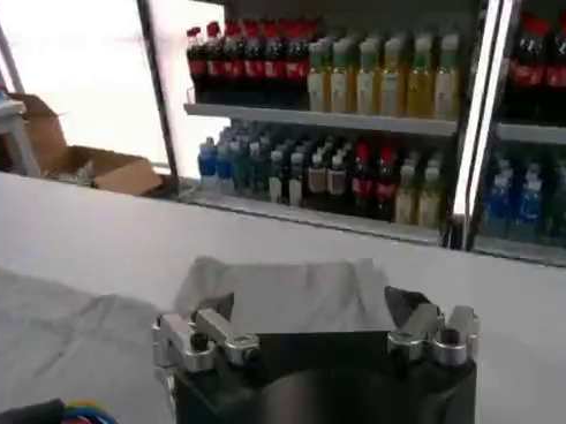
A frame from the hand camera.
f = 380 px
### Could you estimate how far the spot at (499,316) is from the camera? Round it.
11 in

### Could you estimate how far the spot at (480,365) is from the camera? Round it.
10 in

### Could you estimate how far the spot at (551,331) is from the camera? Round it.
11 in

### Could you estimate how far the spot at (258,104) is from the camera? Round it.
48 in

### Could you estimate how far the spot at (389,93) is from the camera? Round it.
41 in

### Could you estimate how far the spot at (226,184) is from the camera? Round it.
56 in

